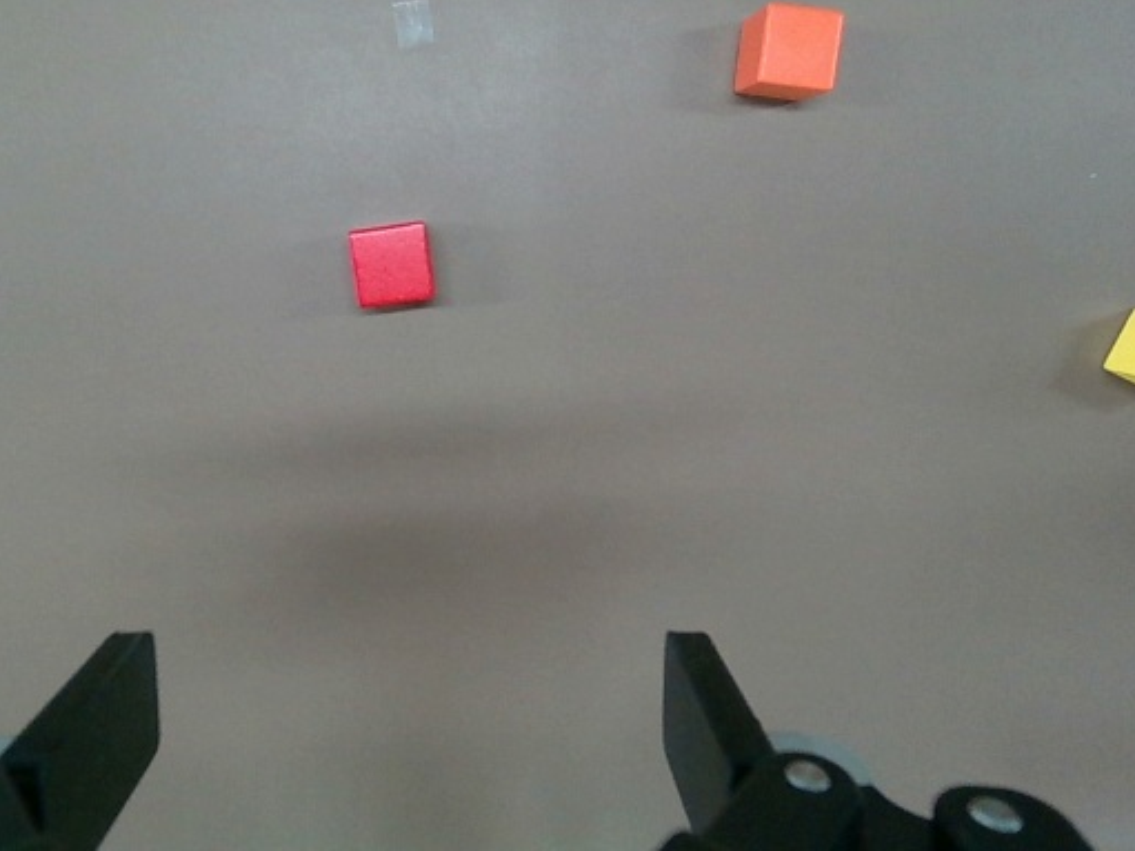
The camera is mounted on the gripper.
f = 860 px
Query: I need the width of the block at pixel (787, 61). Roughly is fine. Say it as you would aloud.
Result: Six centimetres
